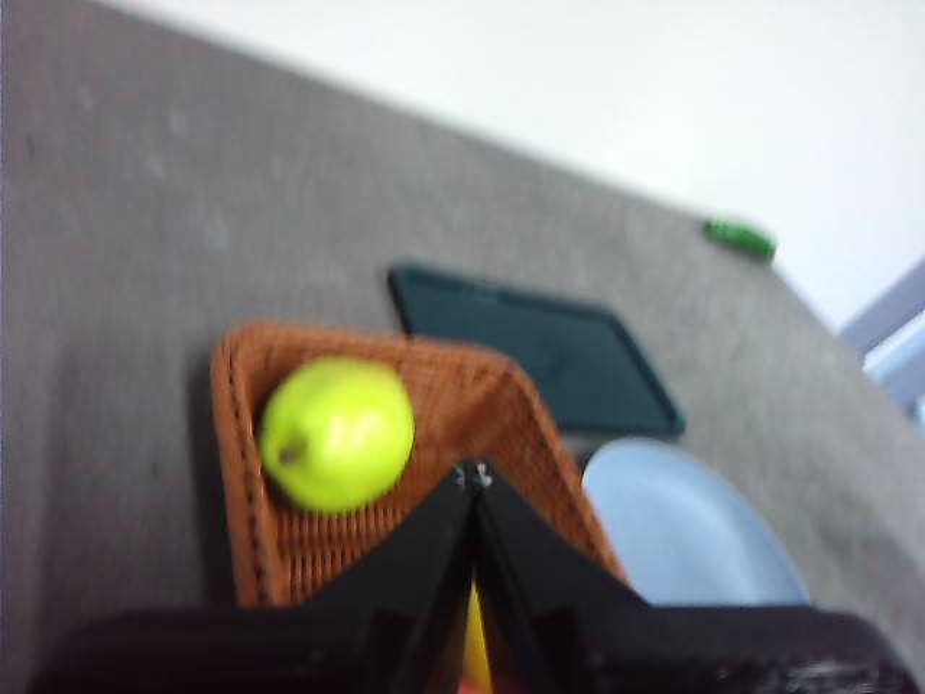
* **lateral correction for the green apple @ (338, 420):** Left
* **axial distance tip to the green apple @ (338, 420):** 15 centimeters
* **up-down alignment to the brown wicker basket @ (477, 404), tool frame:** Down 11 centimeters
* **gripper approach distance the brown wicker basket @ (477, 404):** 27 centimeters
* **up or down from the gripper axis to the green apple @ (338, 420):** Down
